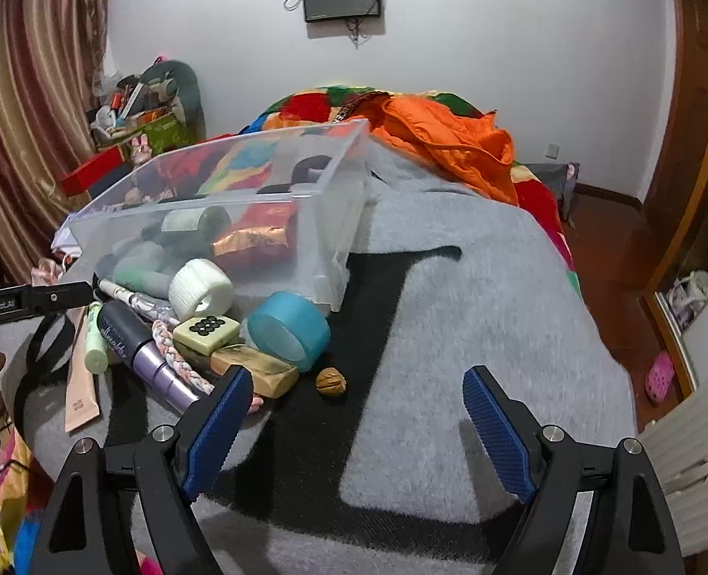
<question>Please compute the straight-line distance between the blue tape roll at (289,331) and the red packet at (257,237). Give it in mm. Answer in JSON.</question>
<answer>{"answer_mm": 58}</answer>
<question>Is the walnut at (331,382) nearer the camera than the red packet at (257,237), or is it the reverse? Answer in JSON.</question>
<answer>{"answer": "walnut"}</answer>
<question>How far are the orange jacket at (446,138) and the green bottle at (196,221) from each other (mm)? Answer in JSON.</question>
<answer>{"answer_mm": 429}</answer>
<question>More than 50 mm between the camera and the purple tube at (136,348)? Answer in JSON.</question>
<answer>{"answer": true}</answer>
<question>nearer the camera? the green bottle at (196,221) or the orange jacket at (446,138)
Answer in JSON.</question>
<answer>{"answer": "green bottle"}</answer>
